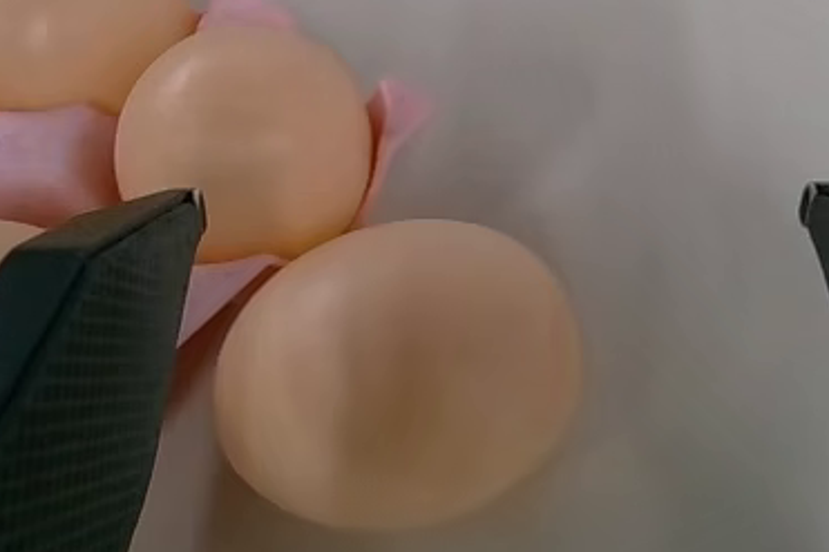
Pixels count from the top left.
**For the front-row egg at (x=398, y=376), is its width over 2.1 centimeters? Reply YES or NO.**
YES

